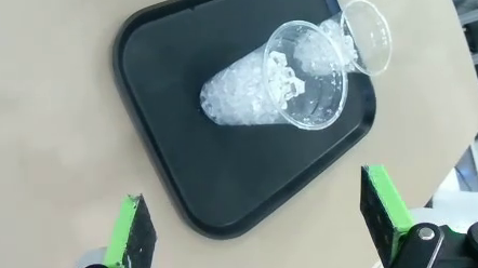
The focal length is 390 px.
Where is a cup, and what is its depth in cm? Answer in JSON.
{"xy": [270, 86], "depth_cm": 31.0}
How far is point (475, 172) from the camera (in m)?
2.54
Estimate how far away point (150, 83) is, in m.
0.40
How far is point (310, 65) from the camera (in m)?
0.36
